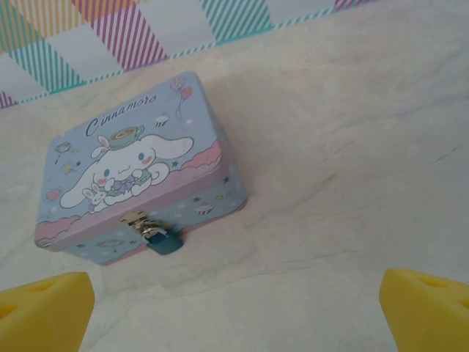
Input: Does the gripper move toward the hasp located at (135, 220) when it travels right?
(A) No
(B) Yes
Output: A
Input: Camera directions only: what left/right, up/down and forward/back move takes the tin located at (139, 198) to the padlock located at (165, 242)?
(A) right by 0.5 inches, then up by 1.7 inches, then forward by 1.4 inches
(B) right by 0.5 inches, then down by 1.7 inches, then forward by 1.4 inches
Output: B
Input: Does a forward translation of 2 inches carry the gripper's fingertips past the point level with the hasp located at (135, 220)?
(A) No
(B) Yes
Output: A
